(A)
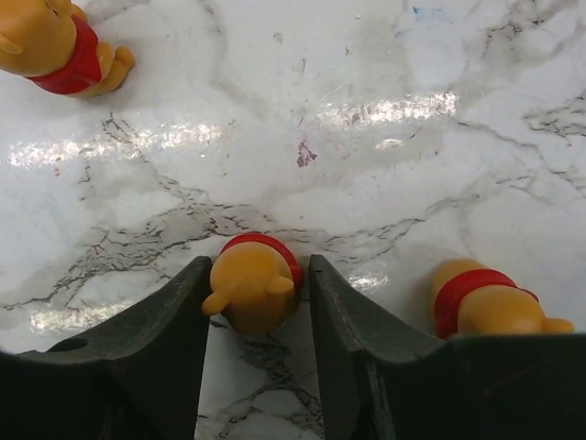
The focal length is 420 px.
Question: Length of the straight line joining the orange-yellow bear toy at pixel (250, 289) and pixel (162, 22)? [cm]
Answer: 10.3 cm

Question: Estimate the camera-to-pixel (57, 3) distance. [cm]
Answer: 11.1 cm

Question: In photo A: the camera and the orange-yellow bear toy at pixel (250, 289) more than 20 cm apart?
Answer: No

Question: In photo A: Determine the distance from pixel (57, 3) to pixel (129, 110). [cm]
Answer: 4.3 cm

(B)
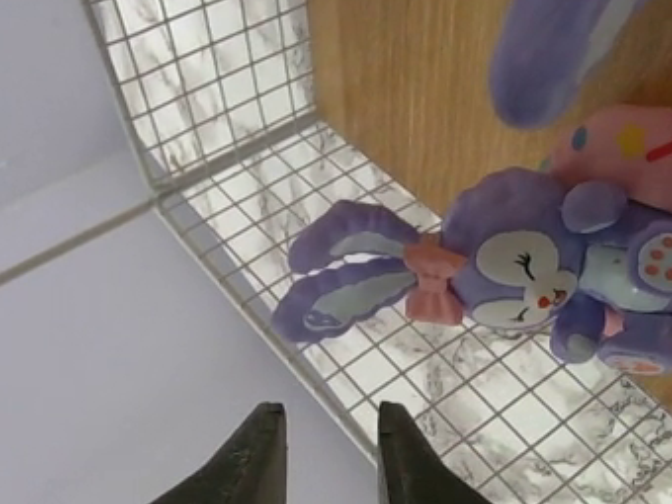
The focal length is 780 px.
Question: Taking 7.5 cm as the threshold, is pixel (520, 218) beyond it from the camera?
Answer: Yes

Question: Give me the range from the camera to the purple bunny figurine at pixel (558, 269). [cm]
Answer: 15.2 cm

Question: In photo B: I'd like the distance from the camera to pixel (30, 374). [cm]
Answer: 52.2 cm

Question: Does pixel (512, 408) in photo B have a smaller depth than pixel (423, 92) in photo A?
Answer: No

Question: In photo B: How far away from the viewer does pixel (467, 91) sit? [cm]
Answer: 21.1 cm

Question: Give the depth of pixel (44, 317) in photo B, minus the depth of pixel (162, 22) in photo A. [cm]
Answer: 39.7 cm

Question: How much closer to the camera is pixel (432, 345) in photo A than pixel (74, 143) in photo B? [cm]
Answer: 51.0 cm

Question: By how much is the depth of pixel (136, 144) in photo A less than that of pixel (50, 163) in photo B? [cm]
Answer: 43.2 cm

